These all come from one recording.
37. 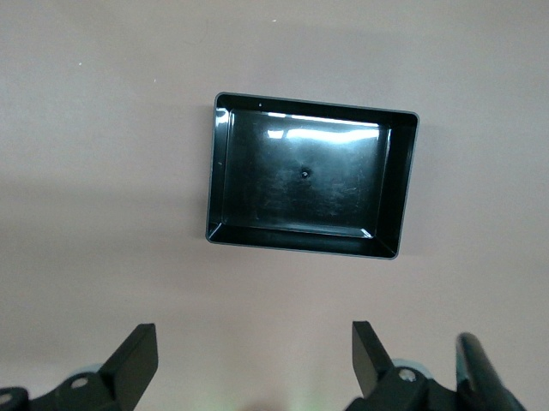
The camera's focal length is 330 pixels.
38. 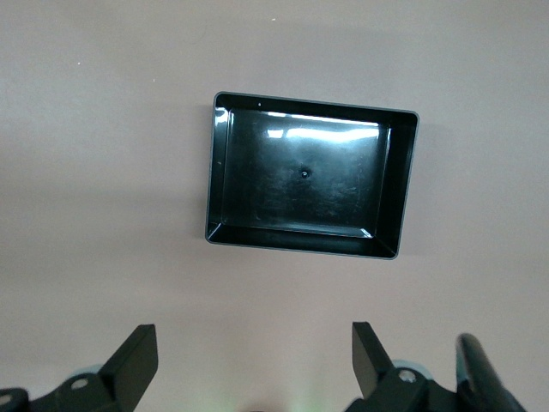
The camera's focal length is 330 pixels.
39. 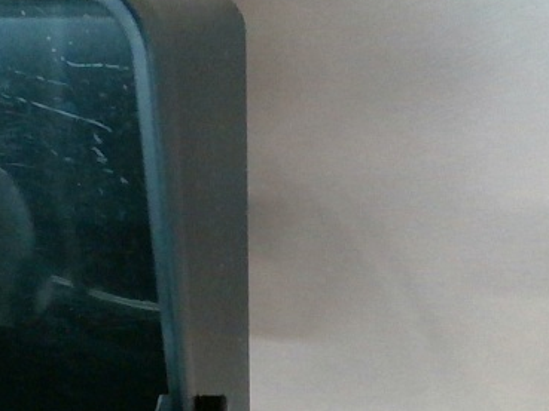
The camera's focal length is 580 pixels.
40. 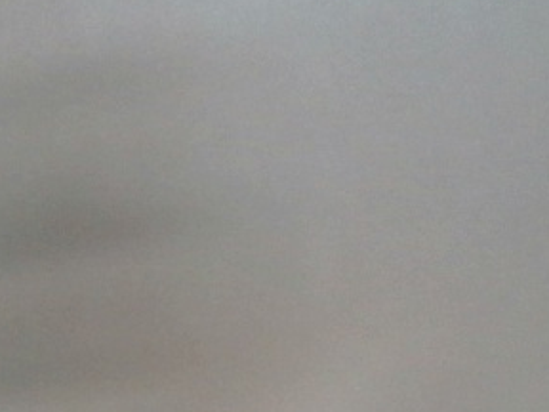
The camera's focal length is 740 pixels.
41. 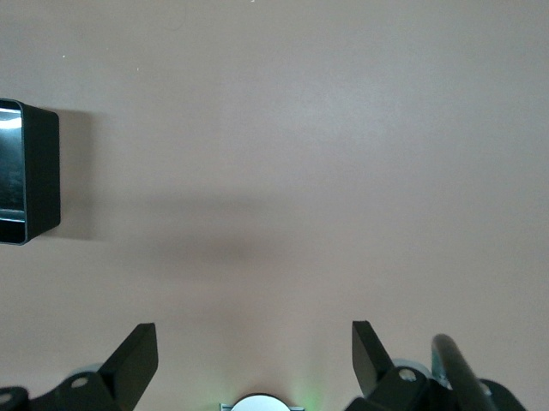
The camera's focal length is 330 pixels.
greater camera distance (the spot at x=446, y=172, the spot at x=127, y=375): spot at x=446, y=172
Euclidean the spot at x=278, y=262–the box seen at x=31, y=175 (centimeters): 46
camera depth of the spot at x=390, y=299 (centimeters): 67
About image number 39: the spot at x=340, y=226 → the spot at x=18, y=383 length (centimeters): 16
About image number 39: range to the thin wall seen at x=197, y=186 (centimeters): 13
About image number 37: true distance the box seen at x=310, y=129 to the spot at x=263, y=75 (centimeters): 13
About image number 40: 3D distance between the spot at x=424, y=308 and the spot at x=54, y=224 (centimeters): 34
